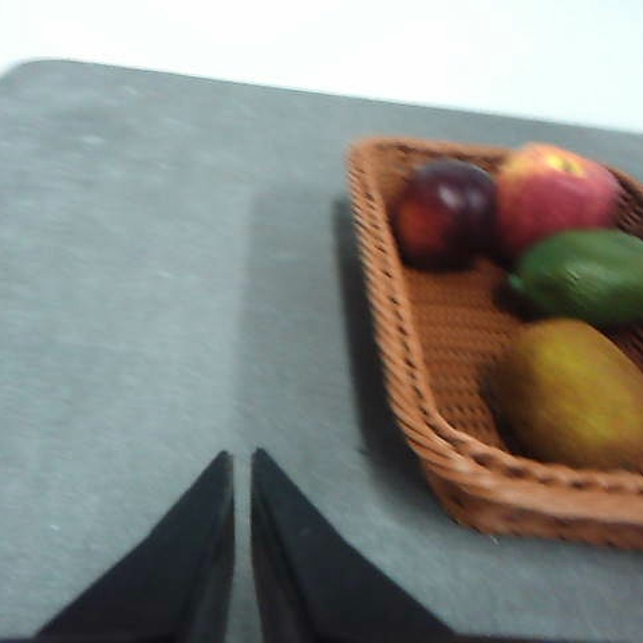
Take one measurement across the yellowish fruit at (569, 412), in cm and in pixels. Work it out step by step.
Physical size ≈ 5.7 cm
Edges: (529, 453), (626, 357)
Size in the image = √((626 − 529)² + (453 − 357)²) = 136 px
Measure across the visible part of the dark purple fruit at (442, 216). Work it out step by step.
Physical size ≈ 6.7 cm
Edges: (442, 158), (442, 269)
Size in the image = 269 − 158 = 111 px
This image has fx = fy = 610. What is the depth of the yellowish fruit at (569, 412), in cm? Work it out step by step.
Distance = focal length × physical size ÷ size in the image = 610 × 5.7 ÷ 136 = 25.6 cm
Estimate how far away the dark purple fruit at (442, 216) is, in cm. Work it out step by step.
Distance = focal length × physical size ÷ size in the image = 610 × 6.7 ÷ 111 = 36.8 cm
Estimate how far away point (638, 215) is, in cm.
38.0
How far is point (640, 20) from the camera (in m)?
0.62
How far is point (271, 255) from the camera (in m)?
0.40
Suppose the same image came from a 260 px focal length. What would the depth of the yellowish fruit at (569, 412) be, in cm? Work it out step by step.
Distance = focal length × physical size ÷ size in the image = 260 × 5.7 ÷ 136 = 10.9 cm
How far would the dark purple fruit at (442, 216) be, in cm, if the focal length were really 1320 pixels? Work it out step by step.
Distance = focal length × physical size ÷ size in the image = 1320 × 6.7 ÷ 111 = 79.7 cm
